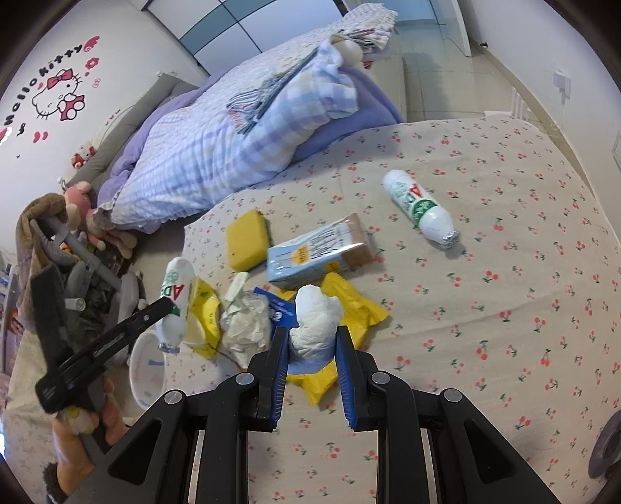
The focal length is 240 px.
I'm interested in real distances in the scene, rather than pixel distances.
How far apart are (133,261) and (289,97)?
5.752 feet

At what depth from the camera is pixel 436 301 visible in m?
0.214

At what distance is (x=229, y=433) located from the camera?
0.050 m

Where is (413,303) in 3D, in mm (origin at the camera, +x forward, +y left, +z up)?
(224, -101, -30)

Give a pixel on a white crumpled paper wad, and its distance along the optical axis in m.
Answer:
(314,314), 0.117 m

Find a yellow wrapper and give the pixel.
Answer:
(349, 306)

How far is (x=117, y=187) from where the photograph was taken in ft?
3.140

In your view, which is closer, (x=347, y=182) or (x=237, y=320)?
(x=237, y=320)

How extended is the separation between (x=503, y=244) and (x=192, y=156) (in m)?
0.647

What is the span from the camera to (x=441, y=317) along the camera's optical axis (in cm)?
20.6

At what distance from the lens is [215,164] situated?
46.0 centimetres

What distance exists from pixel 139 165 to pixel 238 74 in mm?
729

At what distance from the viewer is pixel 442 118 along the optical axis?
2.422 ft

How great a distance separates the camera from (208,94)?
3.447ft

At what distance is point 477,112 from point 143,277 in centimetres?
201.7

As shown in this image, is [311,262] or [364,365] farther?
[311,262]

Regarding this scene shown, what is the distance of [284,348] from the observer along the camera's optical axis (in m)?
0.102

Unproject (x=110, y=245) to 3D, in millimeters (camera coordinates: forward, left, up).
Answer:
(1266, 1464, 201)
